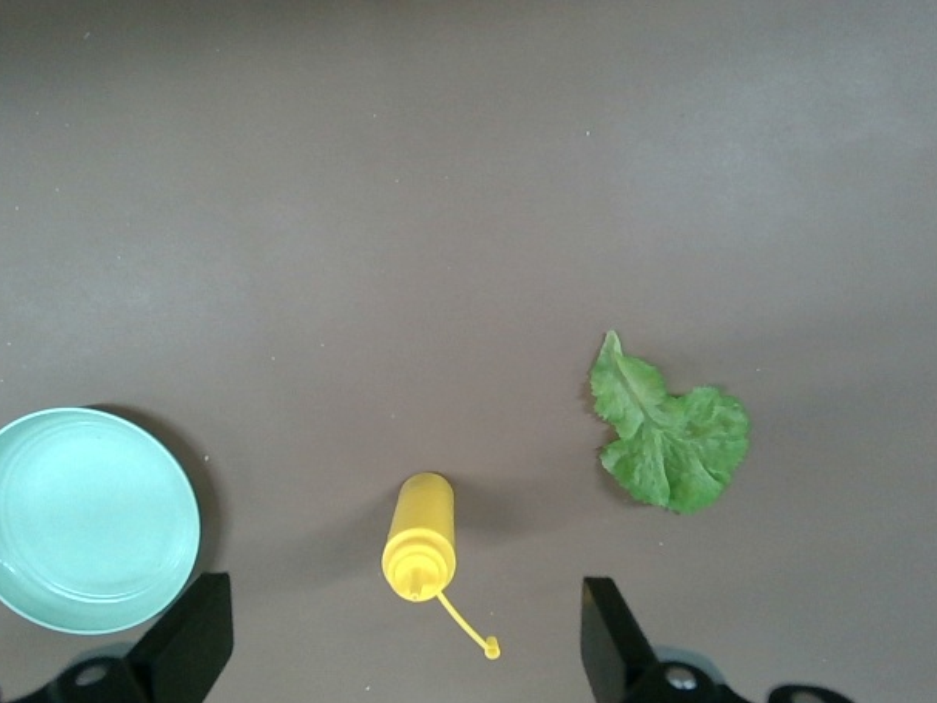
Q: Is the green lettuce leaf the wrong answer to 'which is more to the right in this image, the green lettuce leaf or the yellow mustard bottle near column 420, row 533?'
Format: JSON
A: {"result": "no"}
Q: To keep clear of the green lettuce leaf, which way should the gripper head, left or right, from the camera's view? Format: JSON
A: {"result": "left"}
